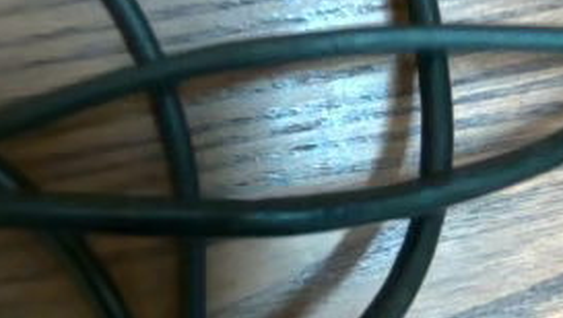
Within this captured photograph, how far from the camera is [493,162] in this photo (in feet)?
0.366

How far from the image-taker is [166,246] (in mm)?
107

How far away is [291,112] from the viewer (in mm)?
109

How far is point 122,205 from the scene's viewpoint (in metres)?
0.103

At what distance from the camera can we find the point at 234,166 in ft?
0.359

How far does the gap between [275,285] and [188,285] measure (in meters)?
0.014

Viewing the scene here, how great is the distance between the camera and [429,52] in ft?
0.359

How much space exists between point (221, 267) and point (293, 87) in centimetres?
3.1

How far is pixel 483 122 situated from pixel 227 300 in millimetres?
52

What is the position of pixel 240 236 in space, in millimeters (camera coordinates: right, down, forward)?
(-7, 12, 106)

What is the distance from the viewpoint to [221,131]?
0.357ft

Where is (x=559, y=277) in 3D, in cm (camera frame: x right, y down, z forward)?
(4.8, 2.0, 11.6)

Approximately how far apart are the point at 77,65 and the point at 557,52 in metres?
0.078

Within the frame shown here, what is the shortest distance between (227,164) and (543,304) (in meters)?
0.059

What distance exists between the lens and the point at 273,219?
0.348 feet

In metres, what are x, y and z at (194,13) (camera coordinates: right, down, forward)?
(-0.014, -0.023, 0.108)

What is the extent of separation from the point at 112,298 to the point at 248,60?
0.043 m

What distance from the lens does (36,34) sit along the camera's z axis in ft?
0.346
